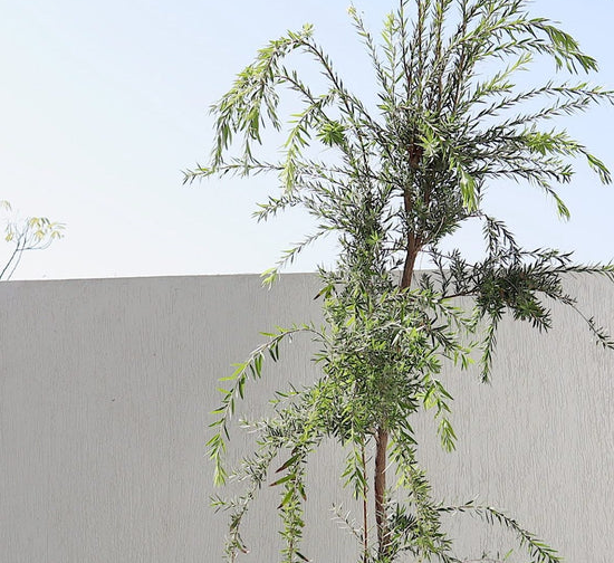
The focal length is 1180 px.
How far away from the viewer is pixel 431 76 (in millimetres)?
2472

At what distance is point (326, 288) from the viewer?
2.51m

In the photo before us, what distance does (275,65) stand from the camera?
2463 mm

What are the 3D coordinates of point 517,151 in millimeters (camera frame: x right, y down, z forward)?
(438, -271, 2435)

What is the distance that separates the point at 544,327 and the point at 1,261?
19.5 feet

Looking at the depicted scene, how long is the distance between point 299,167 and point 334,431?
1.88ft

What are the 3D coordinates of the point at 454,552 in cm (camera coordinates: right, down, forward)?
(38, 70, 304)

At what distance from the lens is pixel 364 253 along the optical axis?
2.41 metres

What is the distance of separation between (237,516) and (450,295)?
26.6 inches

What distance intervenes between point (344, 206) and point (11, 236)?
5914 mm

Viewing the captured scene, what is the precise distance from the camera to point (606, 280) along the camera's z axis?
10.2 ft

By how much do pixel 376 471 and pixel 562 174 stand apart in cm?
73

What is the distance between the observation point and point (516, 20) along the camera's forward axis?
96.1 inches

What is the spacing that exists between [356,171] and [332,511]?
1.03 meters

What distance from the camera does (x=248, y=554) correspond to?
3.10 m

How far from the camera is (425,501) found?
2.47 meters

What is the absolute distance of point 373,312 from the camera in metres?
2.31

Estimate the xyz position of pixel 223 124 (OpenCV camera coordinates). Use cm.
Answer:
(-18, -33, 251)
